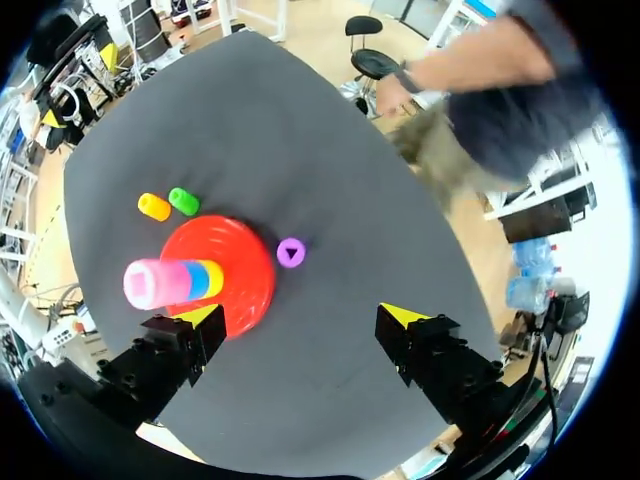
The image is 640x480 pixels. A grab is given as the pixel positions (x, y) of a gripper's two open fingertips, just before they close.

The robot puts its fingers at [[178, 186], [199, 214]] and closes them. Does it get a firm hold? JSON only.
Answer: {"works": true}

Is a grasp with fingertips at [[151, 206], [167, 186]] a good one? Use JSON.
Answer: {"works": false, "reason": "misses"}

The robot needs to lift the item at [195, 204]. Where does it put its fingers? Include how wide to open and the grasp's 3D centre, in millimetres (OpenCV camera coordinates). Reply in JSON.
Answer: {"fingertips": [[177, 217], [194, 189]], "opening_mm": 47, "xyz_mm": [-173, -43, 264]}

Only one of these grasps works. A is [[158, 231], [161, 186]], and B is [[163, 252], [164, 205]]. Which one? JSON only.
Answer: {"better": "A", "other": "finger_hits_object"}

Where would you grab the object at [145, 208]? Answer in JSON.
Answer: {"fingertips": [[150, 224], [163, 193]]}

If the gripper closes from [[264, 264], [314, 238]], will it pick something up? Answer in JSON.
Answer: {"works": true}

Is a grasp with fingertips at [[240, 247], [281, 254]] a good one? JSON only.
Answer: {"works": false, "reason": "finger_hits_object"}

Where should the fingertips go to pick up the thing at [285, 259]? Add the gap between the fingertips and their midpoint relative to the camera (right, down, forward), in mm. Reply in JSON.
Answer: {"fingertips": [[270, 252], [311, 256]], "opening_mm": 52, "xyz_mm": [-22, 27, 268]}

